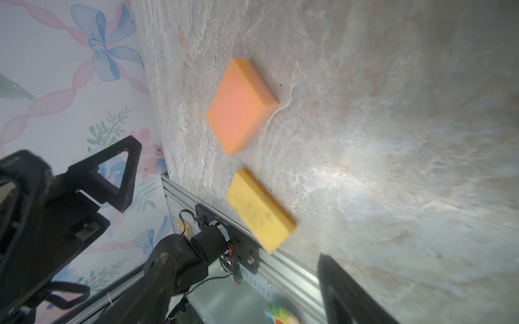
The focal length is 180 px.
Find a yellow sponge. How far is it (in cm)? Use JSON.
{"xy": [267, 220], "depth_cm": 26.2}
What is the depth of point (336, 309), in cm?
7.9
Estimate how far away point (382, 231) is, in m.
0.179
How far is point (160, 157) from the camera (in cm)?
57.7
